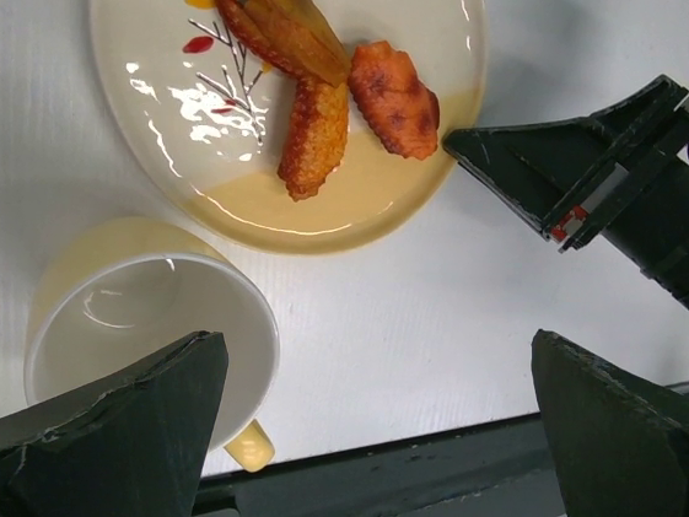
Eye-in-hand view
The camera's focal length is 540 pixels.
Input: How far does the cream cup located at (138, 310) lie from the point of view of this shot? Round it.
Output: 11 inches
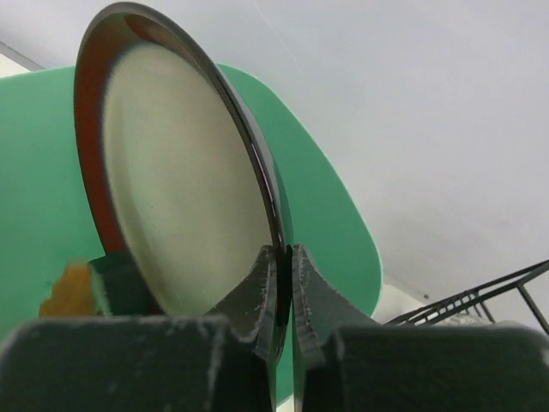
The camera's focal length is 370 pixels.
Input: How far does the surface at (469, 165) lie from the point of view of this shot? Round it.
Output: 15 inches
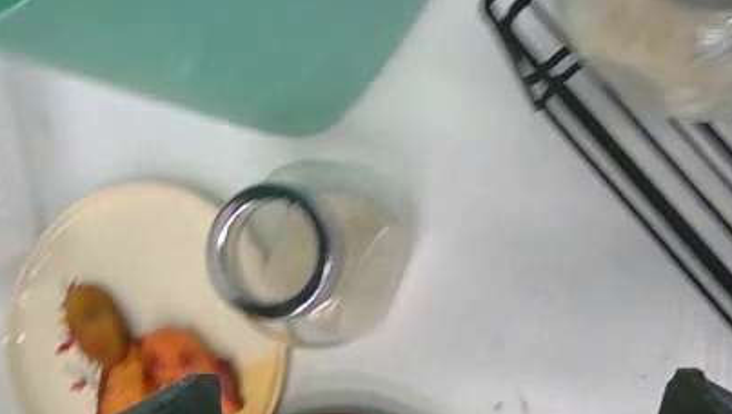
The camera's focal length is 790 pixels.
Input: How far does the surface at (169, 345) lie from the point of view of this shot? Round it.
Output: 19 inches
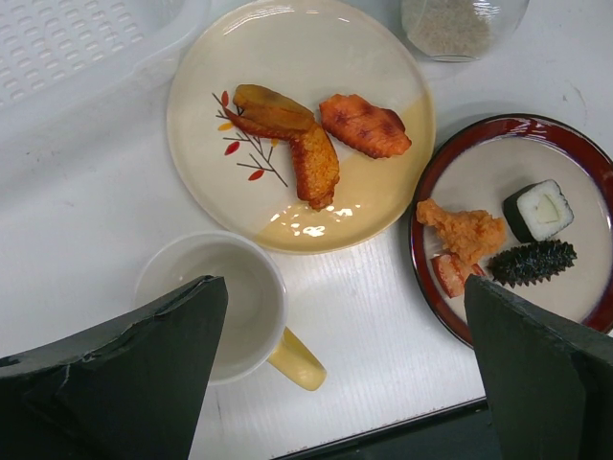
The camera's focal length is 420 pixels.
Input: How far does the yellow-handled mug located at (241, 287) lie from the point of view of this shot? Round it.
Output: 9 inches
